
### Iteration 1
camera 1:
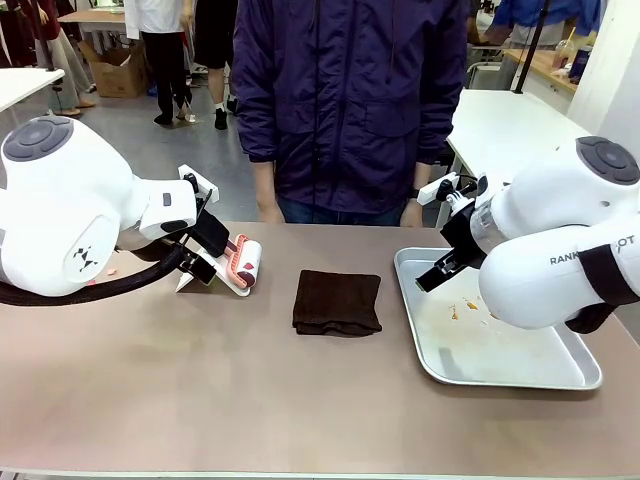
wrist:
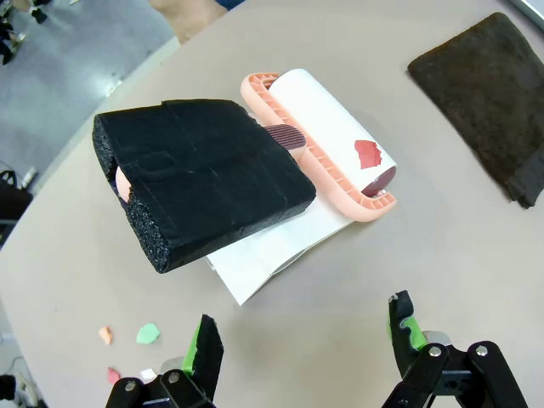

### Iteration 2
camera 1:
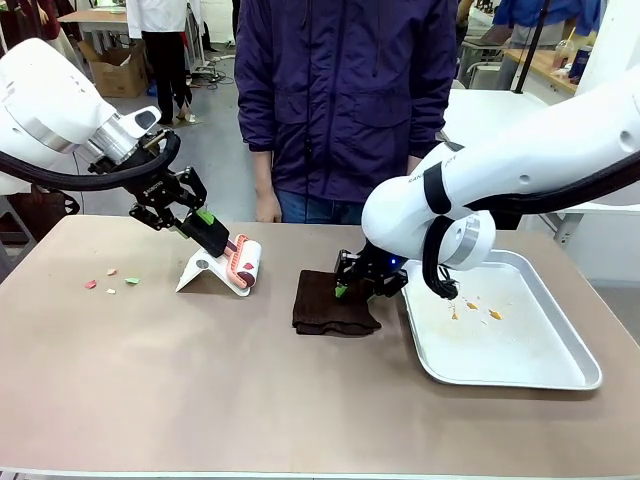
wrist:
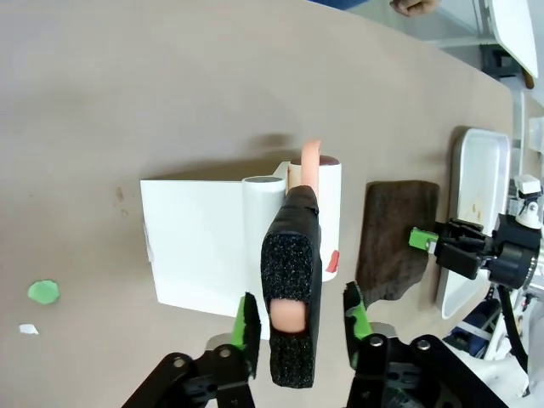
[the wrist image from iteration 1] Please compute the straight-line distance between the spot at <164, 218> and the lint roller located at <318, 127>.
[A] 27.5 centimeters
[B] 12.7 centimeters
[B] 12.7 centimeters
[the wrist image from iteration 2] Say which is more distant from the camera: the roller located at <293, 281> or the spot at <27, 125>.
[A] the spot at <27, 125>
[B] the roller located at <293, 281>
[A] the spot at <27, 125>
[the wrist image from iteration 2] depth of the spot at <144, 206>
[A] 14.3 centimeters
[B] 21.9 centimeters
[B] 21.9 centimeters
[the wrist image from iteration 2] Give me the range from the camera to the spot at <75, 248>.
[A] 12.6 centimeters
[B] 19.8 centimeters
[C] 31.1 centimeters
[B] 19.8 centimeters
